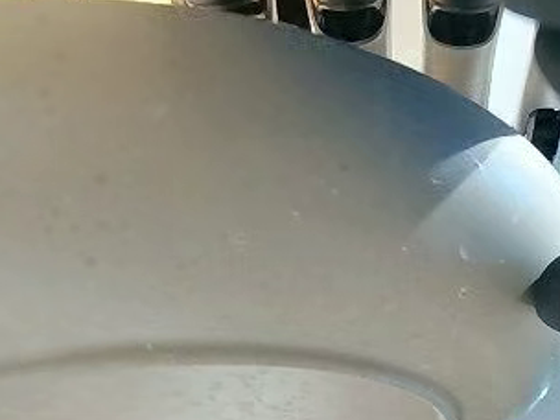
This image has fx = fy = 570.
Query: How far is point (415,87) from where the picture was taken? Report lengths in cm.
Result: 10.6
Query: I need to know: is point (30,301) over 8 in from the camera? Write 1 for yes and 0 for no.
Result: 0
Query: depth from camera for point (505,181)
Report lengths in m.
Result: 0.116
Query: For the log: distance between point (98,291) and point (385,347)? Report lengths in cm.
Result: 5.4
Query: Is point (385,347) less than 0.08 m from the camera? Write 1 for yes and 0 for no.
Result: 0
